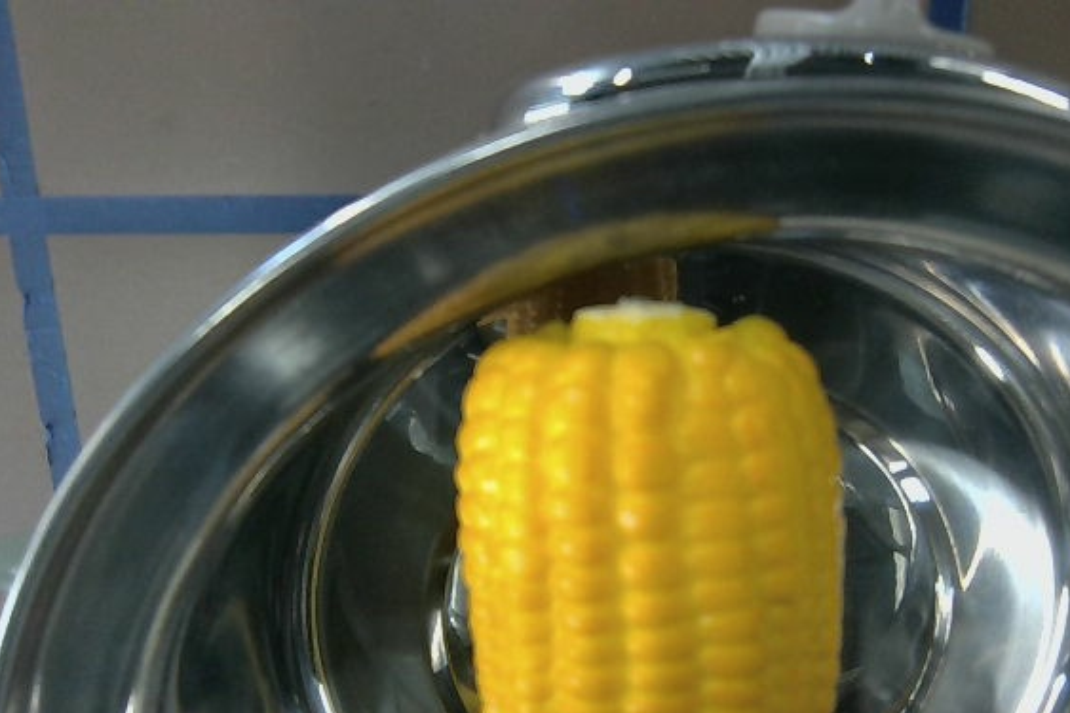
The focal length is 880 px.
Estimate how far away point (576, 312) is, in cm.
12.5
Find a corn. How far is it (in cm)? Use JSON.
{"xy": [649, 470], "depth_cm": 10.8}
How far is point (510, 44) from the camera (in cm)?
22.2
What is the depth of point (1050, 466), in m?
0.194
